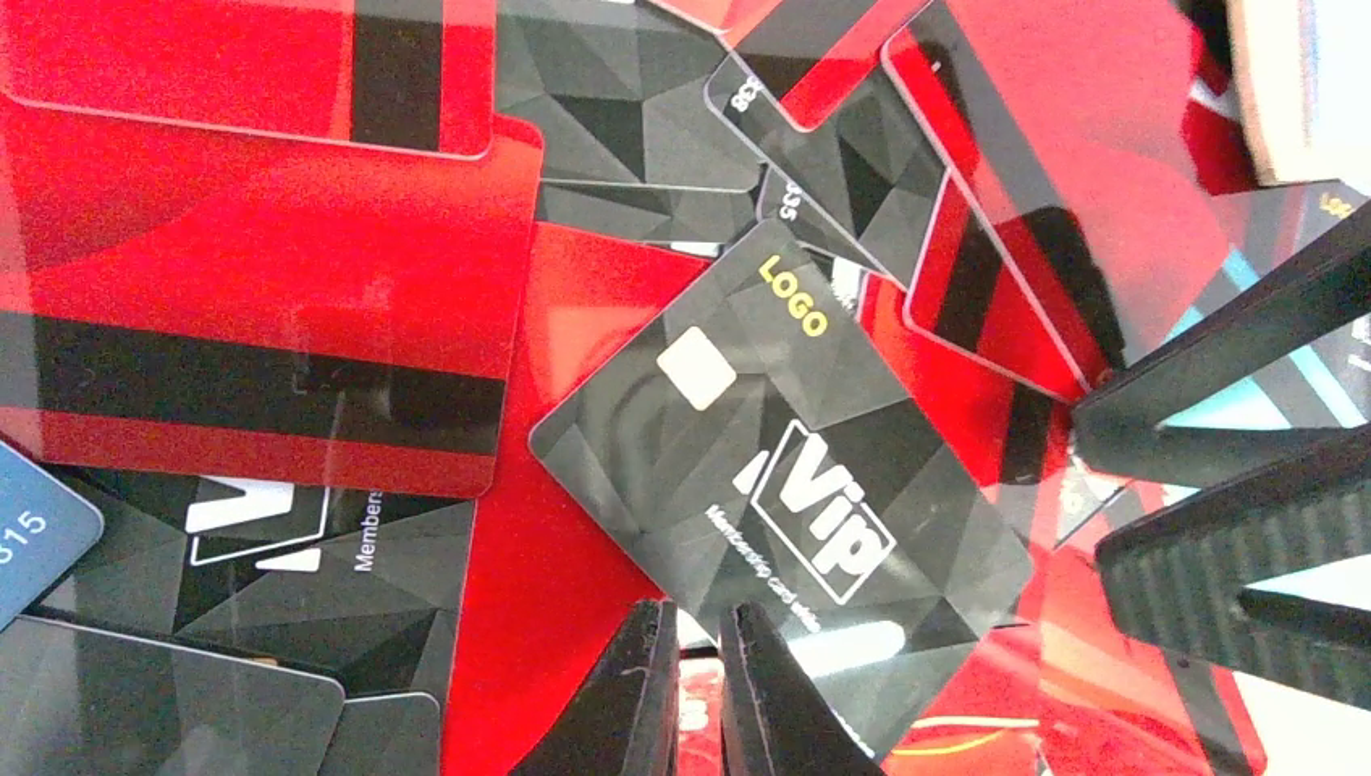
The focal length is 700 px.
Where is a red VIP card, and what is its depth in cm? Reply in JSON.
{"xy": [264, 286], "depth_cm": 8.9}
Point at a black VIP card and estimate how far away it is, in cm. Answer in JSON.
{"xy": [744, 445], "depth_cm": 11.4}
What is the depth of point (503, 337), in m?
0.100
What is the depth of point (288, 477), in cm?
9.1
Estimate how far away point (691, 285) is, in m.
0.110
